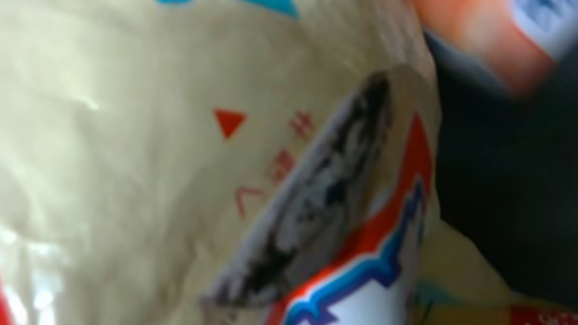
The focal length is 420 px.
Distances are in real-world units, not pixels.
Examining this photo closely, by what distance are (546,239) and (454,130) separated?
0.044 m

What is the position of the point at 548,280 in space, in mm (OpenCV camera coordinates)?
(79, 36, 132)

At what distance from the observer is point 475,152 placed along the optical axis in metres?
0.125

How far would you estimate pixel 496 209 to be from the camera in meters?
0.128

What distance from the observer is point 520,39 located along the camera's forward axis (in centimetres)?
9.6

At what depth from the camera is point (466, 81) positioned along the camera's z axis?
4.71 inches

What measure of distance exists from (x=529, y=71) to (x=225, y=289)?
8.6cm

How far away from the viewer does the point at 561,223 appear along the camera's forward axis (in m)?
0.129

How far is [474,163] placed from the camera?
12.6 cm

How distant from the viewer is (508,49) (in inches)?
3.81

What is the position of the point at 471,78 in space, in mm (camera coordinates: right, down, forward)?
(45, -21, 105)

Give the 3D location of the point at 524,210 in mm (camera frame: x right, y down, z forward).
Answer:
(70, 14, 128)

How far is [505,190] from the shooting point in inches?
5.01

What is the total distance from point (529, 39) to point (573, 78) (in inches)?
1.47

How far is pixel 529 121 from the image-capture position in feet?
0.406

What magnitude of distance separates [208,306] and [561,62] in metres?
0.118
